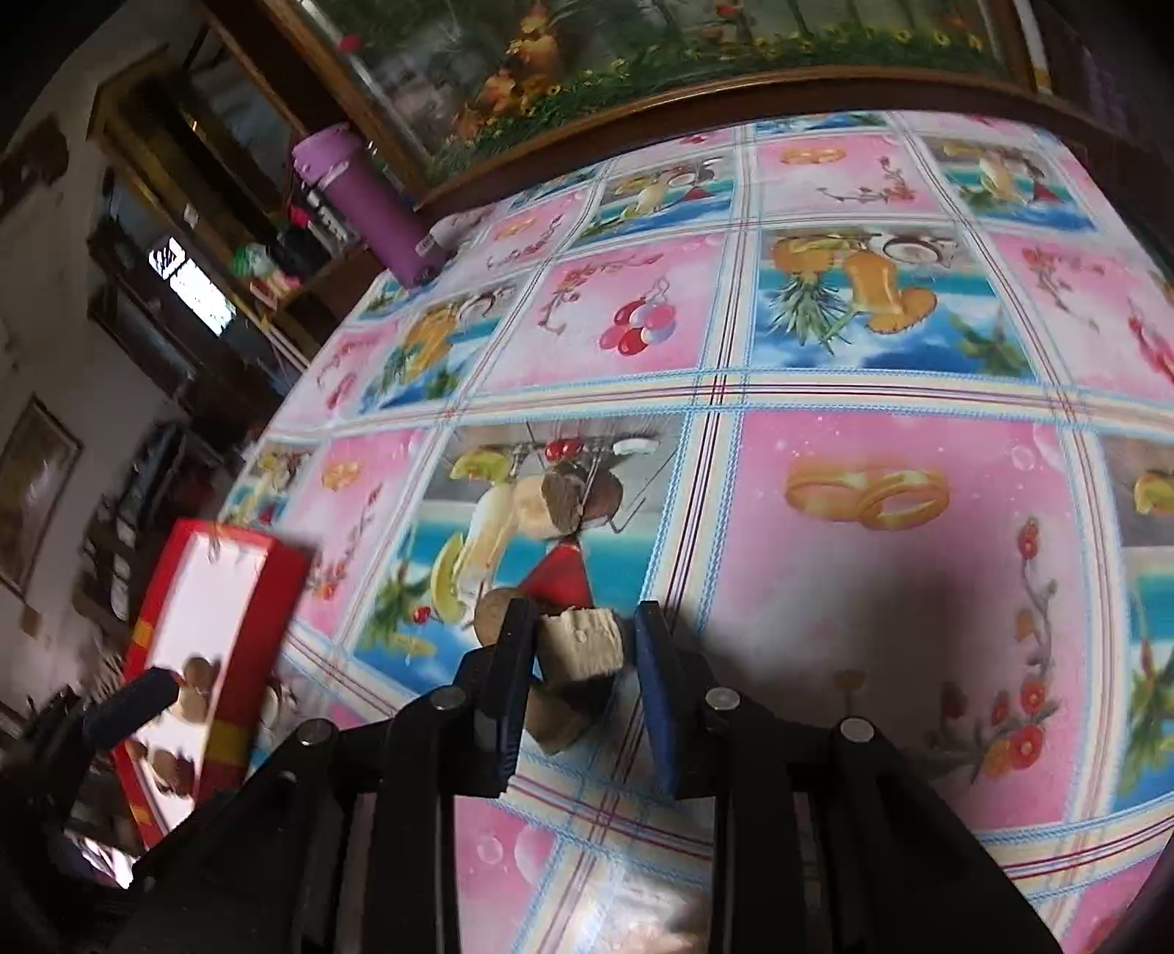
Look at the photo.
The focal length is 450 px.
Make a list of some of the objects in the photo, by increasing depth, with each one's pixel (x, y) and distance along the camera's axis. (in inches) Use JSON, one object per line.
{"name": "brown nut", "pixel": [490, 610], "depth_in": 5.4}
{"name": "brown nut", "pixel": [604, 500], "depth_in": 6.2}
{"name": "purple thermos bottle", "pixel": [333, 160], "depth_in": 11.7}

